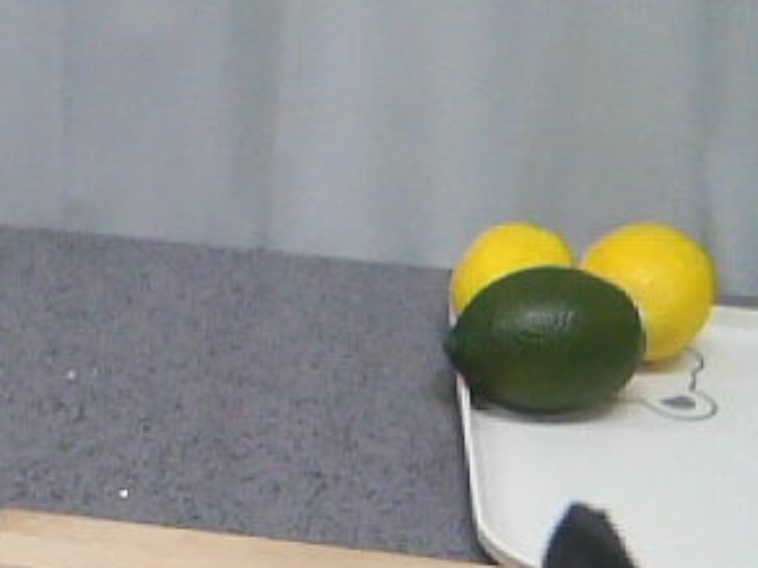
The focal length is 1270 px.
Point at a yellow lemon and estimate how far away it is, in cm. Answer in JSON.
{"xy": [668, 273], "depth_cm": 61.6}
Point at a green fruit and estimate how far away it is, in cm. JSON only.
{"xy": [546, 343], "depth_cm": 55.8}
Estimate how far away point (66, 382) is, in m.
0.600
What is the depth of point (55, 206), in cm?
76.4
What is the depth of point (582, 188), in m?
0.725
